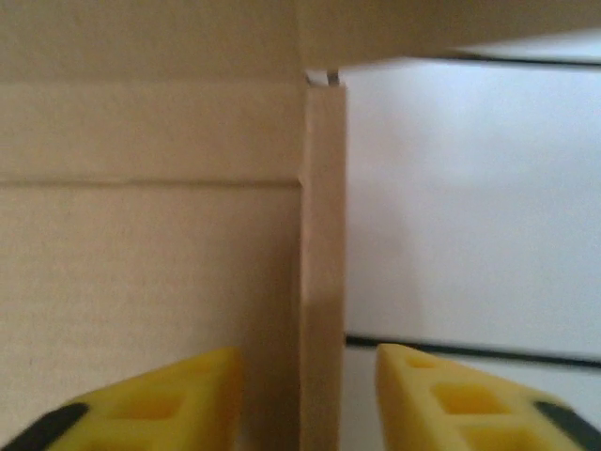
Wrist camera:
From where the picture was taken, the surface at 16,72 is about 13.5 centimeters away.
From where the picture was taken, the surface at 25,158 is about 12.4 centimeters away.
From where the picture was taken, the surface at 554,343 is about 10.9 centimeters away.
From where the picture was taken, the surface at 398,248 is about 11.7 centimeters away.
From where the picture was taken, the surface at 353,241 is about 11.8 centimeters away.
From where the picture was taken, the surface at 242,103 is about 12.0 centimeters away.
